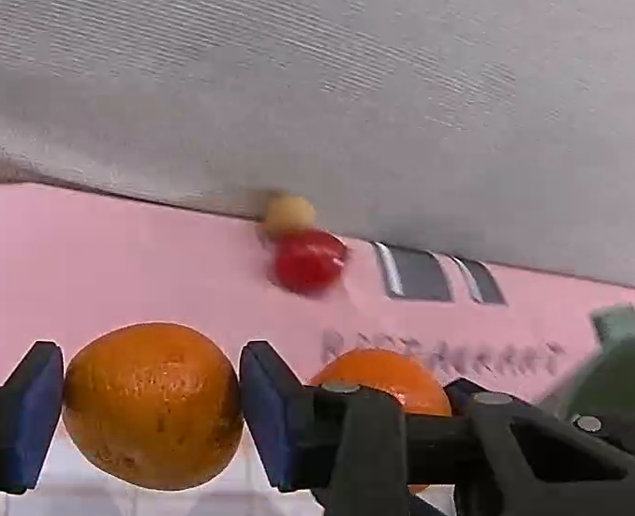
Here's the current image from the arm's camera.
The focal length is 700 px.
### What depth does the camera see the orange mandarin near (x=153, y=407) at? Answer in a sentence.
The orange mandarin near (x=153, y=407) lies at roughly 0.136 m from the camera.

### Next: the surface at (x=532, y=420) or the surface at (x=293, y=262), which is closer to the camera? Answer in a sentence.
The surface at (x=532, y=420) and the surface at (x=293, y=262) differ in depth, and the closer of them is the surface at (x=532, y=420).

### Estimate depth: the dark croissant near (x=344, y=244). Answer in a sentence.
This image doesn't seem to have a dark croissant in it.

